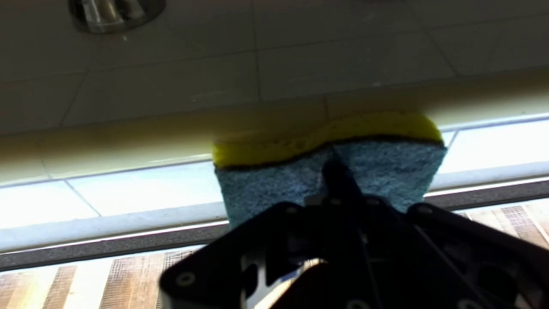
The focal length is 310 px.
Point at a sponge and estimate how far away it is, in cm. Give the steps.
Pixel: (387, 144)
Opposite edges: (217, 177), (443, 157)
Apparent span = sqrt((443 - 217)^2 + (177 - 157)^2) = 227 px
Physical span ≈ 11.5 cm
Distance from the camera = focal length * physical span / apparent span = 310 * 11.5 / 227 = 15.7 cm
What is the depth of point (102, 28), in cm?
22.9
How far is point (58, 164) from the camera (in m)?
0.166
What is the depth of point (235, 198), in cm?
17.1
